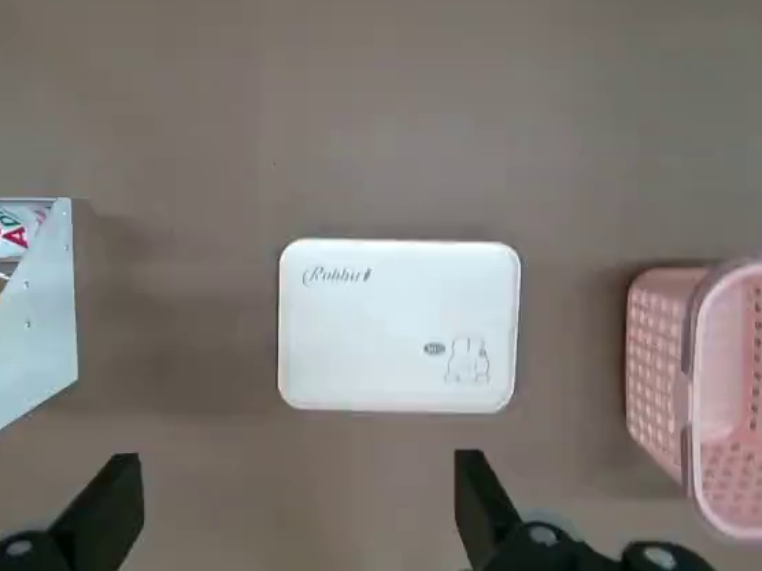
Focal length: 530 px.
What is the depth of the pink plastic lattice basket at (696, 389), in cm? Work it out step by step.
Actual size ≈ 24.7 cm
Opposite edges: (697, 269), (697, 507)
Size in pixels = 507 − 269 = 238 px
Depth = focal length × actual size / size in pixels = 530 × 24.7 / 238 = 55.0 cm
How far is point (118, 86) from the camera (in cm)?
65.8
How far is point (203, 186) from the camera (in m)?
0.671
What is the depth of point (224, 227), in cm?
67.6
